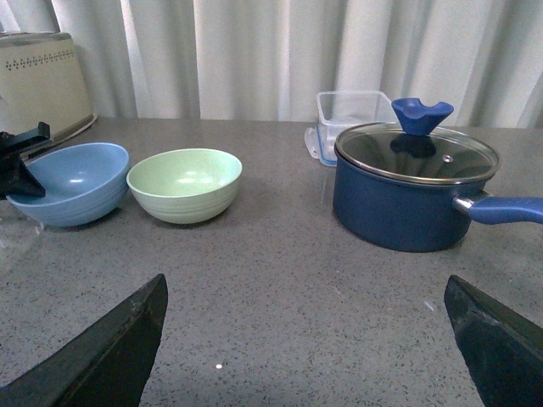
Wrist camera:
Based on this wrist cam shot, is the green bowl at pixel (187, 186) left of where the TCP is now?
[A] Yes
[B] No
A
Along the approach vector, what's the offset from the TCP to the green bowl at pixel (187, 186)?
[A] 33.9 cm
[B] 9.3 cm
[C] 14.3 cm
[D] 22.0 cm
A
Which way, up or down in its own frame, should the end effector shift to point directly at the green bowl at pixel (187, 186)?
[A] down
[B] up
A
